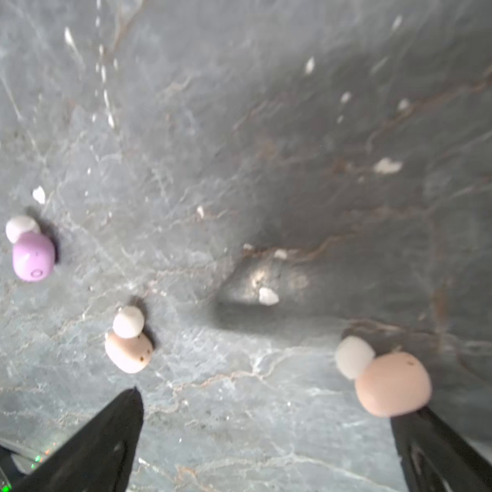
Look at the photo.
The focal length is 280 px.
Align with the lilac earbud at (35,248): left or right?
Left
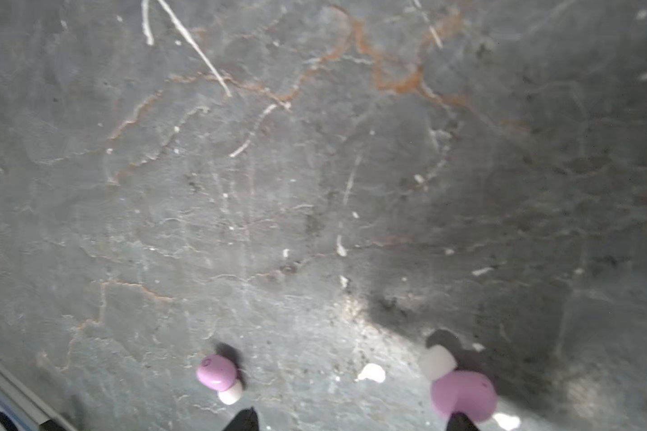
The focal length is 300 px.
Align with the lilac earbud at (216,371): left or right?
Left
